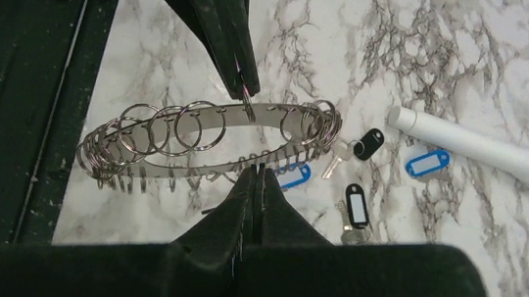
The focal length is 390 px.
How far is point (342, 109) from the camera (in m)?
0.44
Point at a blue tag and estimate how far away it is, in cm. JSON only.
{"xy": [436, 160], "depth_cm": 43.5}
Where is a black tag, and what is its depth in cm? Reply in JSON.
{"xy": [371, 142], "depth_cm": 43.9}
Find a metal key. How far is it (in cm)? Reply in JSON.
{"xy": [343, 150], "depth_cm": 42.9}
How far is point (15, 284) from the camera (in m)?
0.03
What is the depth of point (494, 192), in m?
0.48
